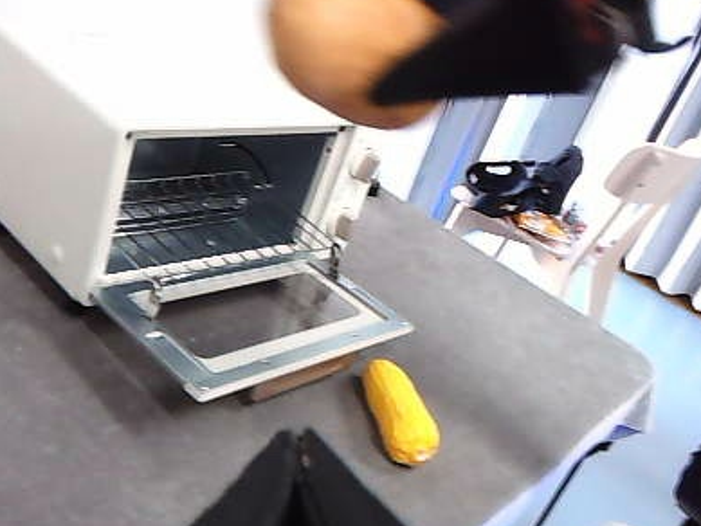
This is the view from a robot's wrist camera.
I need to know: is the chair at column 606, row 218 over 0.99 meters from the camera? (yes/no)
yes
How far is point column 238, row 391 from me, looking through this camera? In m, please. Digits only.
0.720
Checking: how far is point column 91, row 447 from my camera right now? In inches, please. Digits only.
23.6
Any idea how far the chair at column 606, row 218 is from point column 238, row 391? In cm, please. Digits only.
161.5
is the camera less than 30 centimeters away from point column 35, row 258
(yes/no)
no
